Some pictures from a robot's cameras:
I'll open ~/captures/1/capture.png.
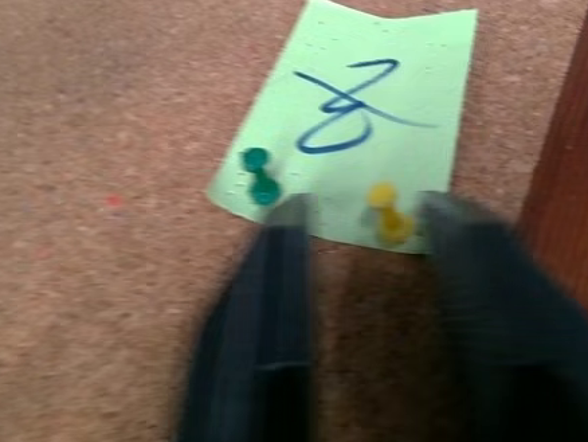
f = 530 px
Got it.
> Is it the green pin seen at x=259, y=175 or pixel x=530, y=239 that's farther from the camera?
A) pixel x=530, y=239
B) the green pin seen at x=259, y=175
B) the green pin seen at x=259, y=175
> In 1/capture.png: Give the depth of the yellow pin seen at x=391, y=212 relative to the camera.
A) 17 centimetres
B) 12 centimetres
B) 12 centimetres
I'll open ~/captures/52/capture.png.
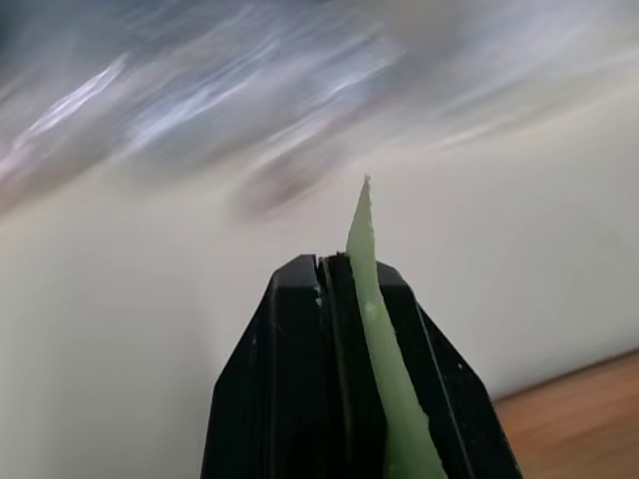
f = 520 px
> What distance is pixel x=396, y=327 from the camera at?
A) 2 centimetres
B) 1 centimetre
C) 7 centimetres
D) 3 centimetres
C) 7 centimetres
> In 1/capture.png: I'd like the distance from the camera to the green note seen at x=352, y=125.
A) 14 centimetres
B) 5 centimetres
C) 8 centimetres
A) 14 centimetres
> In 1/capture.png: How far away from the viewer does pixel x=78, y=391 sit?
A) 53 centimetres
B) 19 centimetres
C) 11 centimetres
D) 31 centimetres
C) 11 centimetres
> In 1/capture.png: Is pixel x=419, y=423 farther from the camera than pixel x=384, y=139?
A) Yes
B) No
B) No
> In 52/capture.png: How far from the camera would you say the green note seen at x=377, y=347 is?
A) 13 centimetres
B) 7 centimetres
B) 7 centimetres
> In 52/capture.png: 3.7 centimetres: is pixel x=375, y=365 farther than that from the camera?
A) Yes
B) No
A) Yes
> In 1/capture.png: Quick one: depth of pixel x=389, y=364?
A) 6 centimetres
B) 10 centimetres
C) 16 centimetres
B) 10 centimetres
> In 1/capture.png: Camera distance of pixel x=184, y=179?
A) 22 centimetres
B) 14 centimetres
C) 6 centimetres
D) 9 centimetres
B) 14 centimetres
